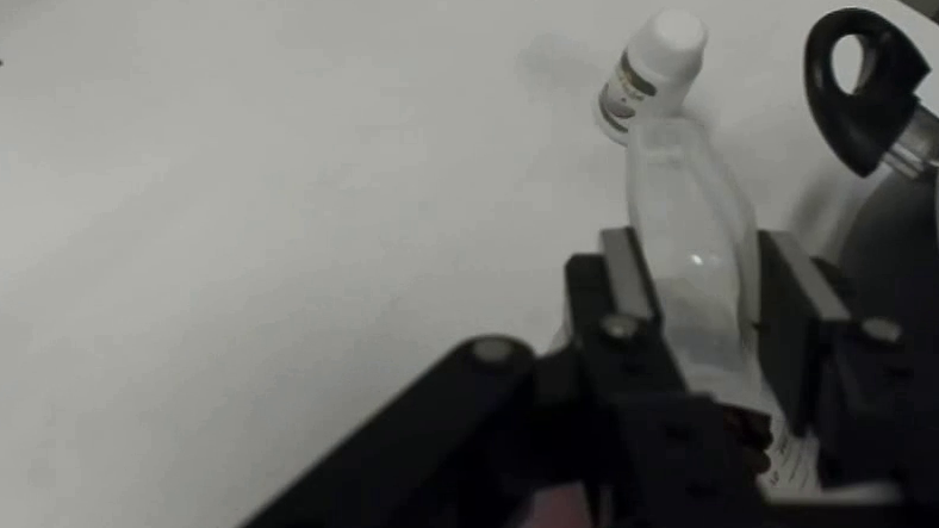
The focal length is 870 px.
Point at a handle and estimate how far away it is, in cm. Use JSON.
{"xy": [880, 128], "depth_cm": 35.6}
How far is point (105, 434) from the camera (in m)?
0.327
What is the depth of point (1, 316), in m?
0.339
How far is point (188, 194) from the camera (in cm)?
38.3
